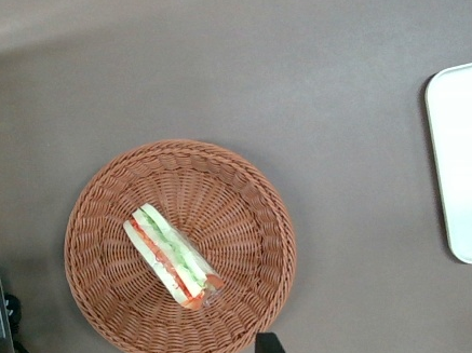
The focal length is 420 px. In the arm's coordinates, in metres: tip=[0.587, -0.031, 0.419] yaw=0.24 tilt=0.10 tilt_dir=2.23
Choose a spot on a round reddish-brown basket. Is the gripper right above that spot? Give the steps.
Round reddish-brown basket: pixel (205, 188)
Spot straight below the gripper: (193, 216)
Offset right in the picture ≈ 0.017 m
Offset up in the picture ≈ 0.038 m
Picture right, in the arm's axes = (cos(yaw), sin(yaw)) = (cos(0.24), sin(0.24)) = (0.971, 0.238)
Picture up, in the arm's axes = (-sin(yaw), cos(yaw)) = (-0.238, 0.971)
Move = offset right * picture right + offset up * picture up = 0.017 * (0.971, 0.238) + 0.038 * (-0.238, 0.971) = (0.007, 0.041) m
Target = tip + move = (0.587, -0.031) + (0.007, 0.041) = (0.594, 0.010) m
Length of the move = sqrt(0.007^2 + 0.041^2) = 0.042 m
Lined up (within 0.02 m)? 0.042 >= 0.02, so no
